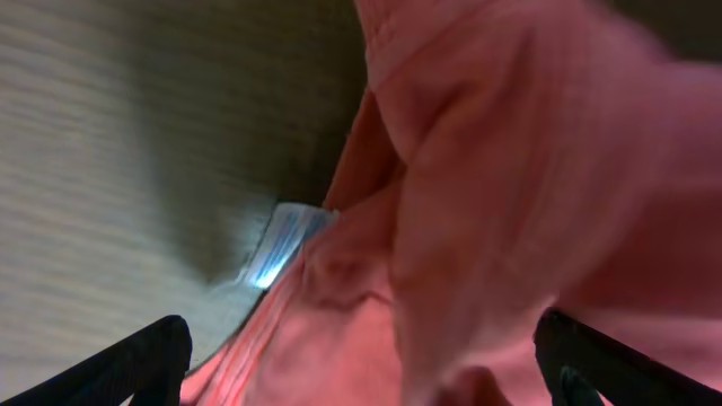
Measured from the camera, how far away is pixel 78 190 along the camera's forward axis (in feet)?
0.32

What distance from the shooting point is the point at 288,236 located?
10.0 cm

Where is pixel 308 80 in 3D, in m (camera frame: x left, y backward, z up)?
(0.013, -0.084, 0.028)

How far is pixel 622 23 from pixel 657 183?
0.114ft

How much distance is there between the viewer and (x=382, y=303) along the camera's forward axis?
101mm

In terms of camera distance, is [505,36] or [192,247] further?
[192,247]

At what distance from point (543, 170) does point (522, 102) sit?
0.57 inches

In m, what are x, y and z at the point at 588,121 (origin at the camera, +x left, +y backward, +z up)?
(-0.045, -0.072, 0.016)

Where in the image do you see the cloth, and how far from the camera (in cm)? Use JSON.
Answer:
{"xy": [361, 367], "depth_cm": 11.1}

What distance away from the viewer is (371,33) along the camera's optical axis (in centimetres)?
7.6

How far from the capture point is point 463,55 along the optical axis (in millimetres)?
72

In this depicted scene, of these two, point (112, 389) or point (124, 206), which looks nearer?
point (112, 389)

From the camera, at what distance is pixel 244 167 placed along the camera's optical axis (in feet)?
0.31

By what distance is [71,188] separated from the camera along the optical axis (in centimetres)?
9.6

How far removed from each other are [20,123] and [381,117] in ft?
0.29

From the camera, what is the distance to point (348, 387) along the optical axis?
115 millimetres

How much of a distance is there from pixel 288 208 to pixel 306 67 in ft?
0.12
